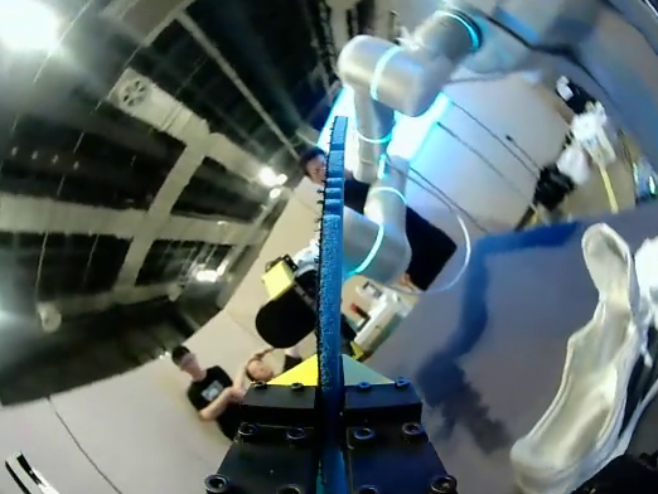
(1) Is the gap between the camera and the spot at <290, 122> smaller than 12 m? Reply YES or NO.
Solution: YES
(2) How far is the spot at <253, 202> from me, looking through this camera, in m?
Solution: 5.69 m
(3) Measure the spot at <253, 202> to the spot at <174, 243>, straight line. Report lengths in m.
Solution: 1.98 m
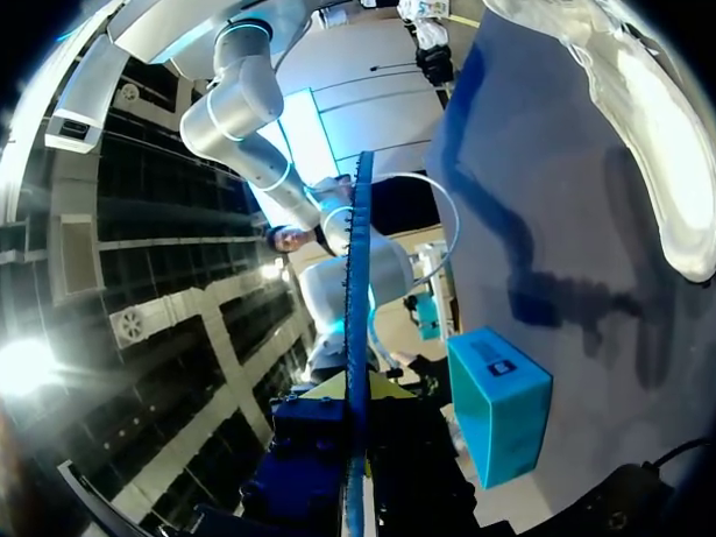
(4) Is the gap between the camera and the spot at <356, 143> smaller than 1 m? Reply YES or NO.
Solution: NO
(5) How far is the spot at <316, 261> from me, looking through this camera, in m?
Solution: 2.36 m
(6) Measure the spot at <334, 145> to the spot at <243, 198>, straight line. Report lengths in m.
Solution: 3.78 m
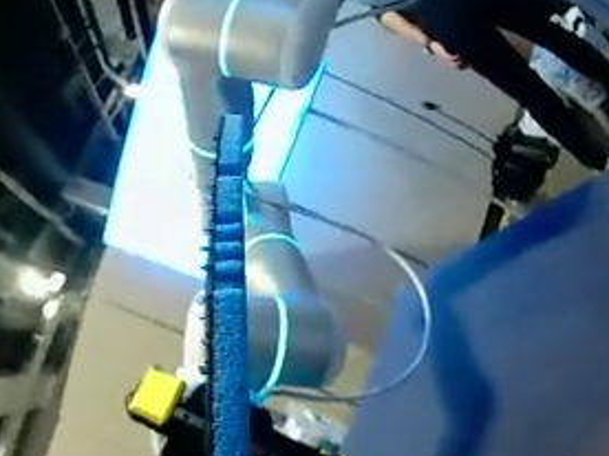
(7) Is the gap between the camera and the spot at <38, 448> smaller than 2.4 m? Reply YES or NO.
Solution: NO
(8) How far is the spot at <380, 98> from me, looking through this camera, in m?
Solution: 2.57 m
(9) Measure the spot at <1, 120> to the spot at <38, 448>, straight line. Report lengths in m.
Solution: 4.02 m
